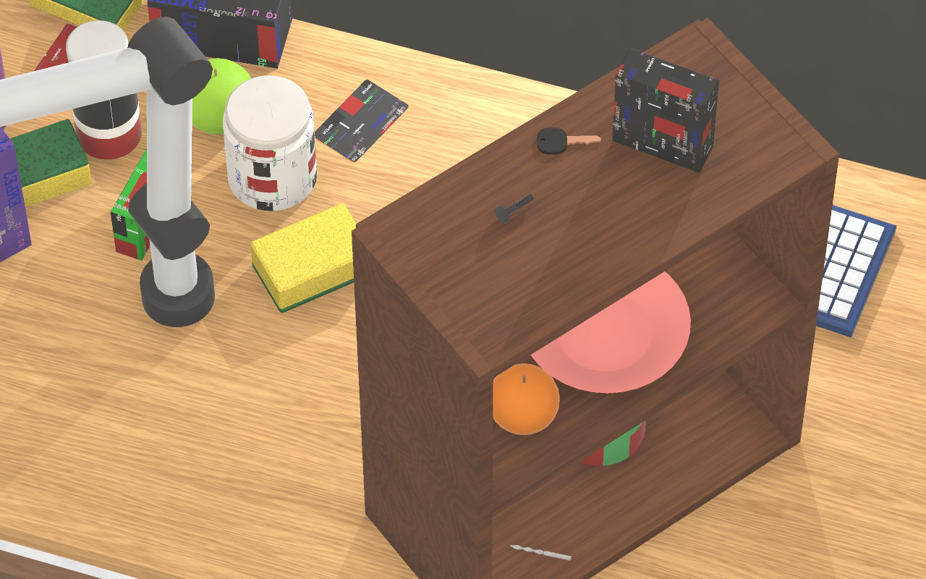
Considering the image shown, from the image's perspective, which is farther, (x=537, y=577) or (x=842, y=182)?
(x=842, y=182)

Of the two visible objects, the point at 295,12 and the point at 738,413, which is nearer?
the point at 738,413

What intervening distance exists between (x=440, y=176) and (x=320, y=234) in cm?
48.8

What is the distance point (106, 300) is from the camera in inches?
141.78

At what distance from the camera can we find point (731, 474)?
11.410 ft

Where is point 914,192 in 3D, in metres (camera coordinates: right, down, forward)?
(0.434, -0.094, 3.667)

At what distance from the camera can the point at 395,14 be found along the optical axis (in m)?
4.252

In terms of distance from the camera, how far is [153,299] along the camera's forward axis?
3.561 metres

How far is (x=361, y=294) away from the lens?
3155mm

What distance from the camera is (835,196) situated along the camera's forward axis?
366.5 cm

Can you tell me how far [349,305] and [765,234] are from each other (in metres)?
0.475

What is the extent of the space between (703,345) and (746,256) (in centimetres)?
10.1

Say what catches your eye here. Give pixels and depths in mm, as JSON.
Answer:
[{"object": "sponge", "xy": [51, 162], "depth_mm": 3642}]

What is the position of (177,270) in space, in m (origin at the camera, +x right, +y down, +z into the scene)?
(-0.264, -0.018, 3.527)

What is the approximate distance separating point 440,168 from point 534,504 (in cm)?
39.3

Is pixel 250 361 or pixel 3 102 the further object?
pixel 250 361

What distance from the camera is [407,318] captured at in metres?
3.086

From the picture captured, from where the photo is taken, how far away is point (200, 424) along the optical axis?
138.79 inches
